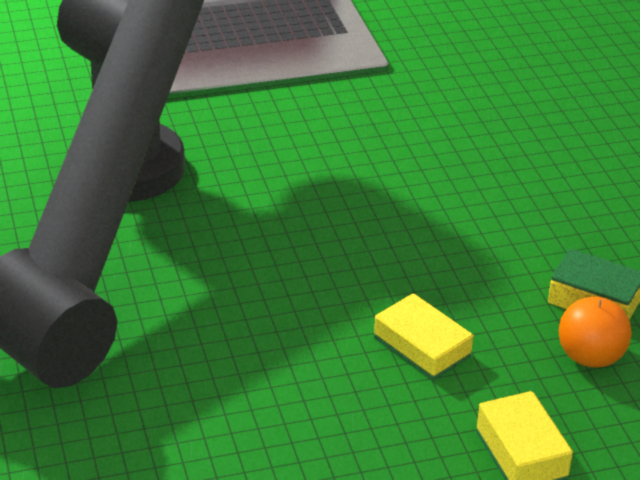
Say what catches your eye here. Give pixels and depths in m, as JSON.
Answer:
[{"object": "laptop", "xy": [274, 45], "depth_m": 2.174}]

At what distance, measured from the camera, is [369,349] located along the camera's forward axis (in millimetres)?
1712

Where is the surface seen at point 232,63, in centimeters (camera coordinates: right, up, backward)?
(-11.6, 23.5, -213.4)

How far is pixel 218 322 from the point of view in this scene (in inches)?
68.46

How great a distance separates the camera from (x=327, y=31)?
2.205 m

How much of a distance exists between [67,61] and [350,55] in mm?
379

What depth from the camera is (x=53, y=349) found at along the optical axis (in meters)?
1.561

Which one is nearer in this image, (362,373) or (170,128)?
(362,373)

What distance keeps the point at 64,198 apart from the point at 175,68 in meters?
0.211

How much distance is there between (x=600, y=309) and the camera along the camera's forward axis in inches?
65.65

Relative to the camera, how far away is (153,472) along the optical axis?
5.122 feet

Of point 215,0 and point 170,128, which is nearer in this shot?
point 170,128

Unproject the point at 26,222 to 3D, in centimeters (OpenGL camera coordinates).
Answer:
(-34.2, 2.0, -186.8)

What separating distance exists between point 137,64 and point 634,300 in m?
0.596

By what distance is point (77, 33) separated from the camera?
5.940ft

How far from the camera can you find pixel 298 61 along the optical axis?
214.3 centimetres

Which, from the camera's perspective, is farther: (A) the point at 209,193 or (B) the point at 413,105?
(B) the point at 413,105

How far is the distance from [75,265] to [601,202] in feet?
2.208
